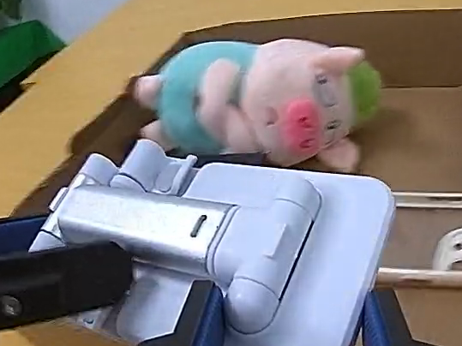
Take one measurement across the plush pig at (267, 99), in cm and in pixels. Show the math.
Physical size ≈ 18.8 cm
Opposite edges: (135, 83), (372, 113)
Size in pixels = √((372 - 135)² + (113 - 83)²) = 239 px
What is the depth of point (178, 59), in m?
0.405
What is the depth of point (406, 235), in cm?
32.7
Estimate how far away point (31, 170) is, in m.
0.555
